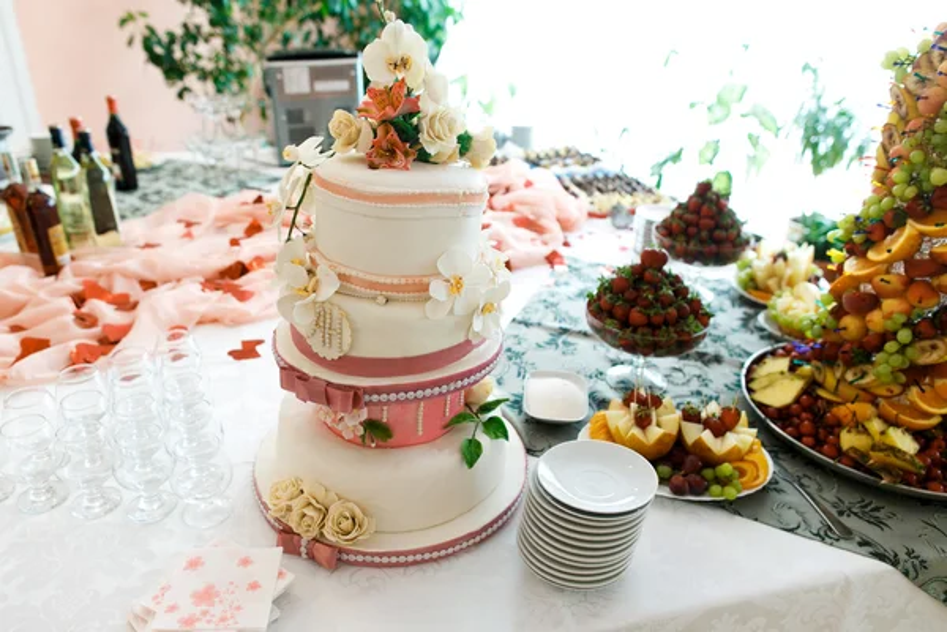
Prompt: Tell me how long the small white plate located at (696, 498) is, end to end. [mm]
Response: 248mm.

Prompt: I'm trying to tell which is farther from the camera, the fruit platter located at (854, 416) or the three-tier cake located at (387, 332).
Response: The fruit platter.

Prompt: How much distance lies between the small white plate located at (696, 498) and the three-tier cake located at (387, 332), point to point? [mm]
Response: 449mm.

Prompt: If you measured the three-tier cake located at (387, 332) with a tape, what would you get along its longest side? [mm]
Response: 613mm.

